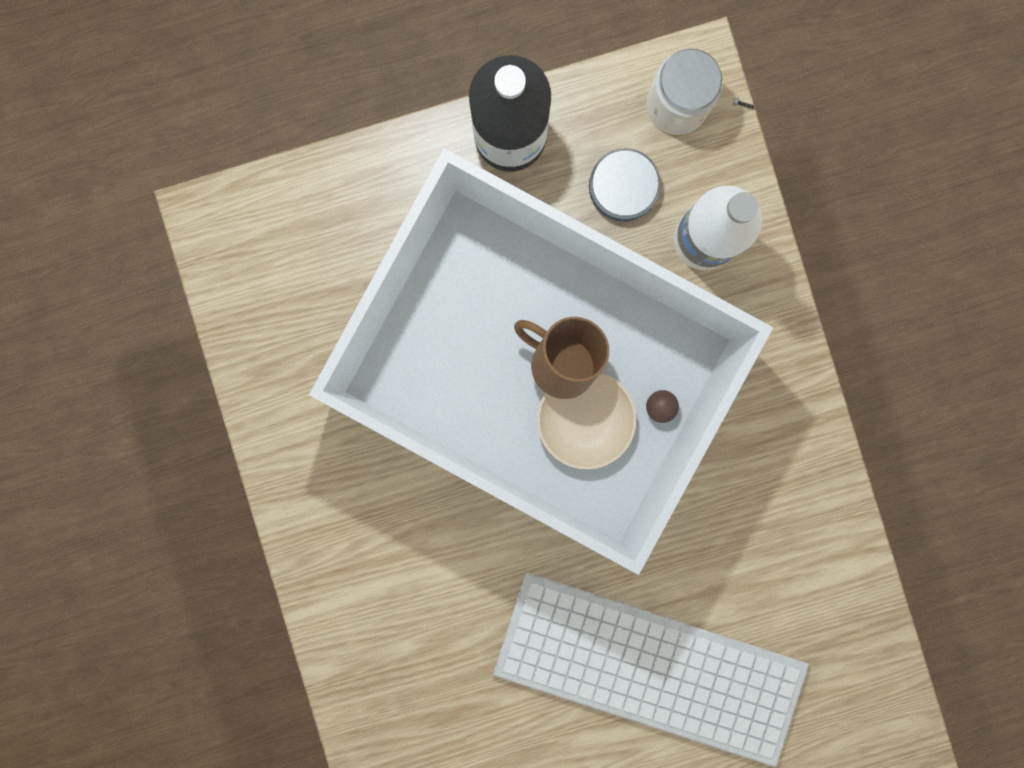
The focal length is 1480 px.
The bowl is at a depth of one hundred seventy-nine centimetres.
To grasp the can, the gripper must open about nine centimetres.
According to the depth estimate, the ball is one hundred seventy-six centimetres from the camera.
